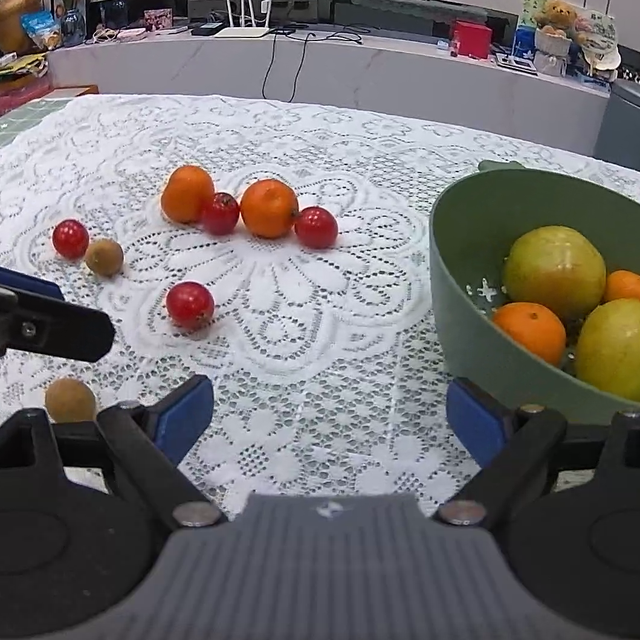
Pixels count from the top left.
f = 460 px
1. To find the brown kiwi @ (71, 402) in a copy of this photo flipped top-to-bottom, should you look on the left or right?
left
2. To have a horizontal scan of the image reach the tomato @ (315, 227) before the brown kiwi, should it begin at the left or right edge?
right
3. In top-left-origin pixel coordinates, is the y of the brown kiwi minus the y of the tomato @ (315, 227) positive or negative?
positive
4. If the items were listed from top to bottom as they appear in the image, would the brown kiwi come before the tomato @ (315, 227)?
no
5. Which of the tomato @ (315, 227) or the brown kiwi could the wrist camera touch with a longer straight move?
the tomato
6. To make 'the tomato @ (315, 227) is ___ the camera than the brown kiwi' true, which would you put in the blank, farther from or closer to?
farther from
